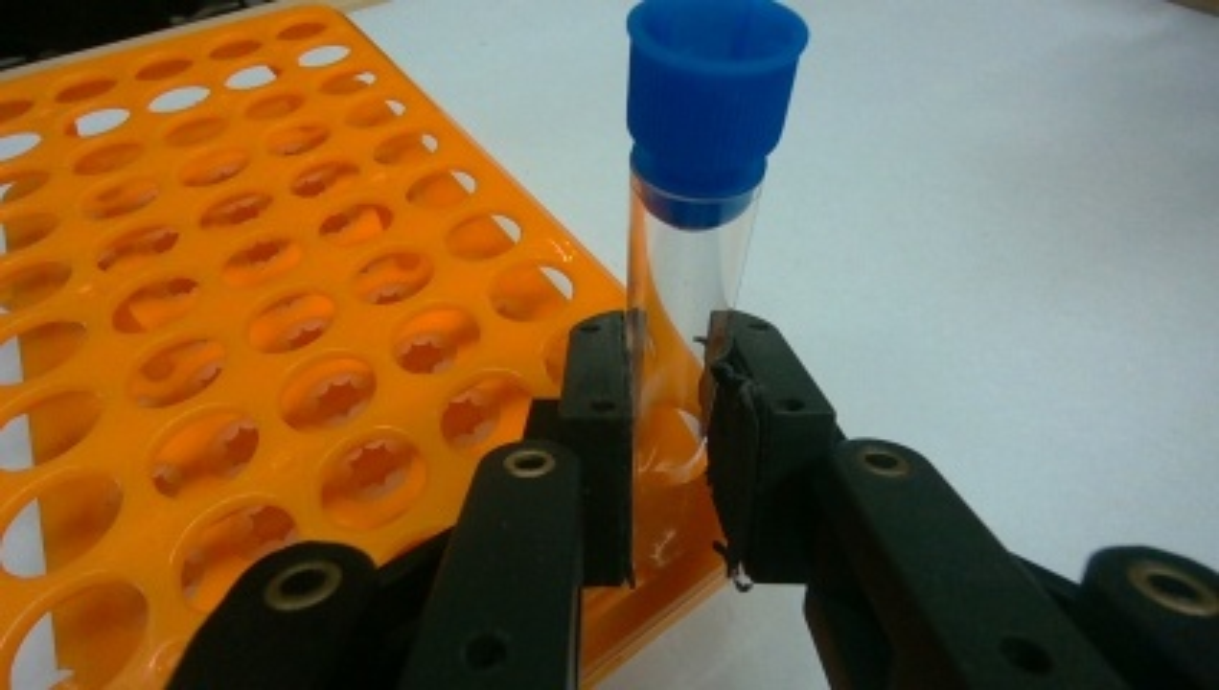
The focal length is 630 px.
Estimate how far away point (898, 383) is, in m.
0.175
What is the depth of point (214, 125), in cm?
18.0
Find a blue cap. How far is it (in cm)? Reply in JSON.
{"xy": [682, 116], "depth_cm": 4.8}
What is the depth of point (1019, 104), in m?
0.266
